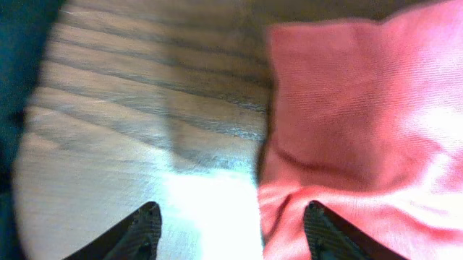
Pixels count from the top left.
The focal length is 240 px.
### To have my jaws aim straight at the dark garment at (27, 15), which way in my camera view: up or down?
up

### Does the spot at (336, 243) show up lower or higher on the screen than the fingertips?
lower

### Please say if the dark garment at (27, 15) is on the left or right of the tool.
left

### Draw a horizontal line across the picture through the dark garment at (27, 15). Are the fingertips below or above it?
below

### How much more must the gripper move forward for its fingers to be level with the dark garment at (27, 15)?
approx. 4.3 centimetres

